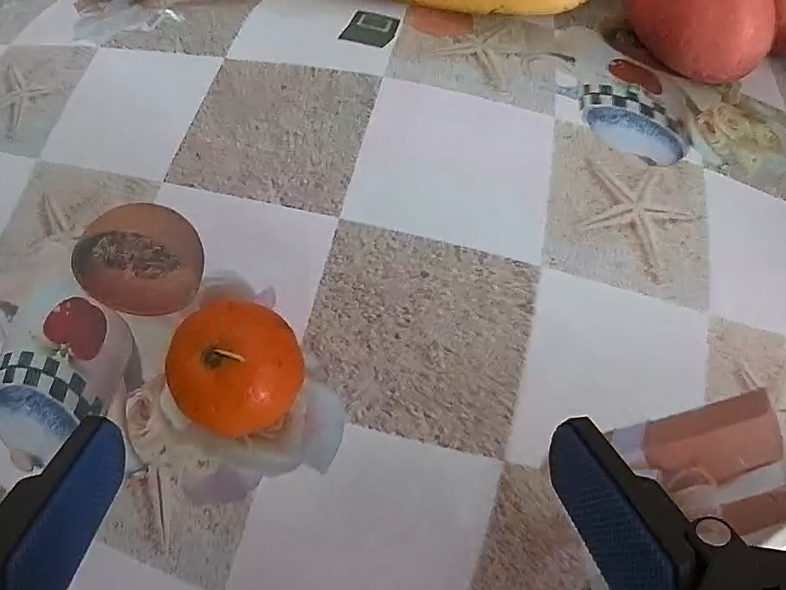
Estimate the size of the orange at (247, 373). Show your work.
Actual size ~ 3.6 cm
Endpoints: (172, 336), (296, 397)
Size in pixels = sqrt((296 - 172)**2 + (397 - 336)**2) = 138 px
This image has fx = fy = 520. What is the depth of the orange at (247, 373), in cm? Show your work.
Depth = focal length * actual size / size in pixels = 520 * 3.6 / 138 = 13.6 cm
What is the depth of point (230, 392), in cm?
12.5
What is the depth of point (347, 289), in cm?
16.0
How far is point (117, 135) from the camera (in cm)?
19.1
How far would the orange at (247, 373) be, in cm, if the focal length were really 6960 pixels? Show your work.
Depth = focal length * actual size / size in pixels = 6960 * 3.6 / 138 = 181.6 cm
